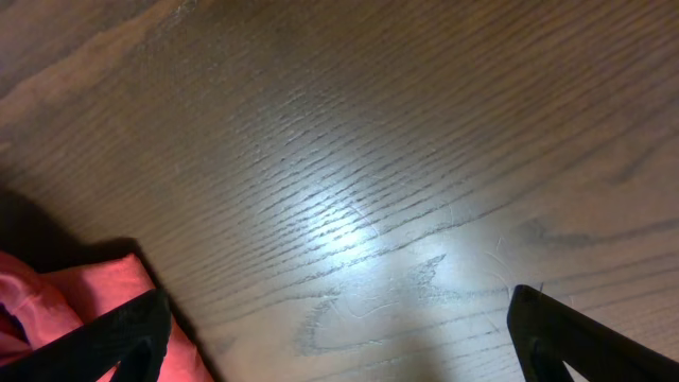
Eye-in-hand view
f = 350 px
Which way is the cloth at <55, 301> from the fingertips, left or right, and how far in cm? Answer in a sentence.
To line the gripper up with the cloth at <55, 301>, it needs to move 16.6 cm to the left.

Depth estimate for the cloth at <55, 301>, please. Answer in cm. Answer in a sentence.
Measured from the camera, the cloth at <55, 301> is 20.1 cm away.

